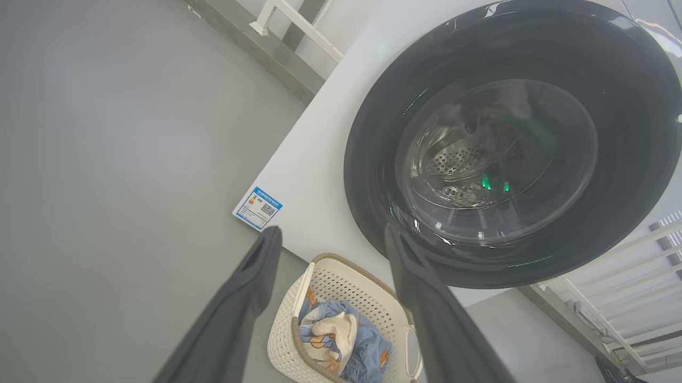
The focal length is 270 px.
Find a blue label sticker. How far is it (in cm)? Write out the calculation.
Location: (261, 206)
Opposite edges: (246, 200), (271, 218)
Size in pixels = √((271 - 246)² + (218 - 200)²) = 31 px
Physical size ≈ 6.4 cm
Depth = focal length · physical size / size in pixels = 270 · 6.4 / 31 = 55.7 cm
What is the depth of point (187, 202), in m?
0.570
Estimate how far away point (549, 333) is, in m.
1.400
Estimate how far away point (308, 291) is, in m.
0.549
